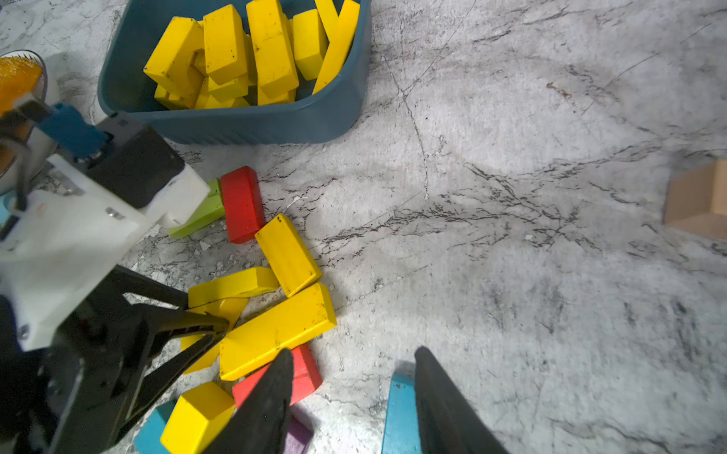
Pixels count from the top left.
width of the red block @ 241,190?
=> ~1.3 inches.
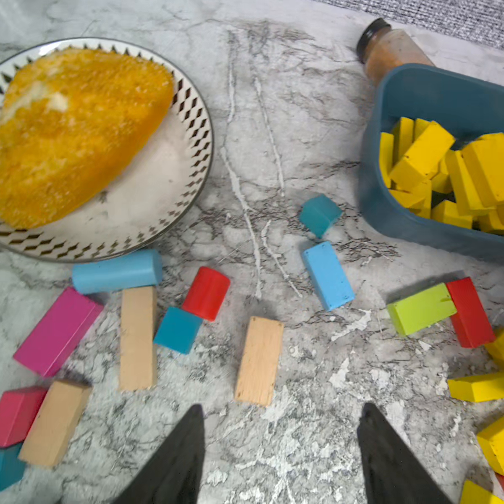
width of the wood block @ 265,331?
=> ~1.1 inches.
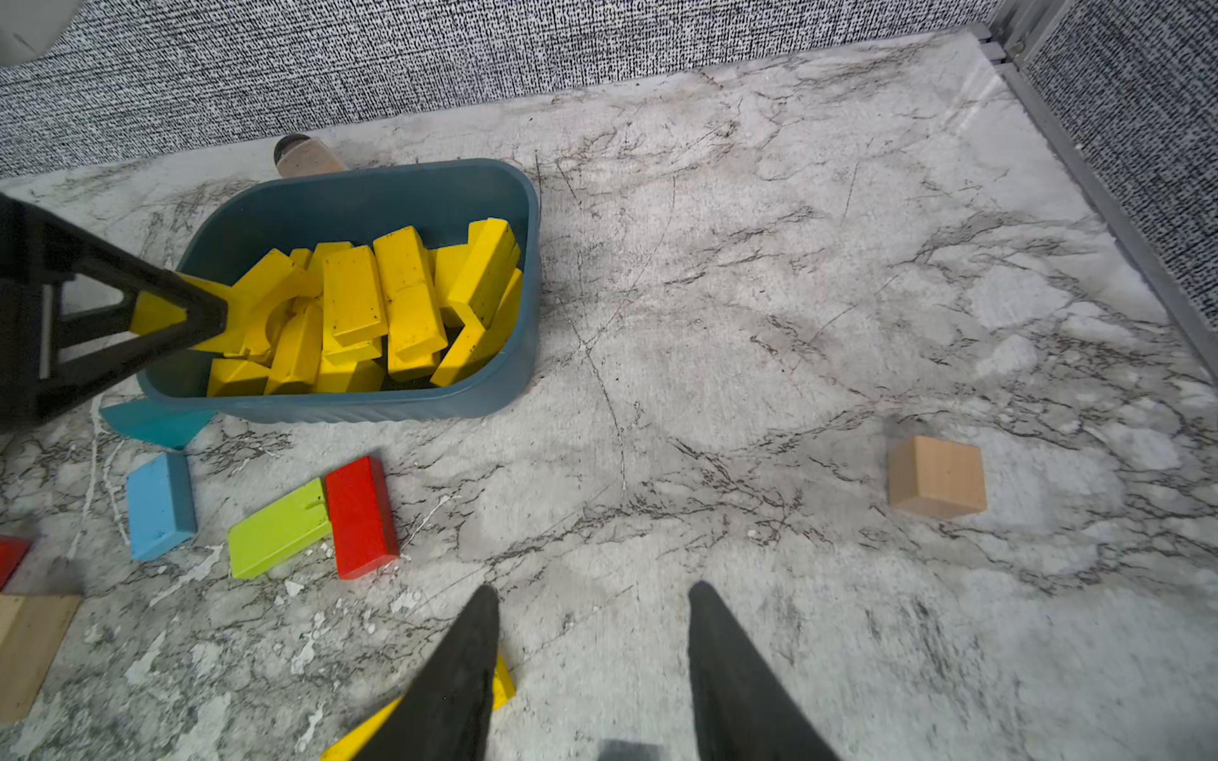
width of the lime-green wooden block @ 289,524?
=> ~1.3 inches.
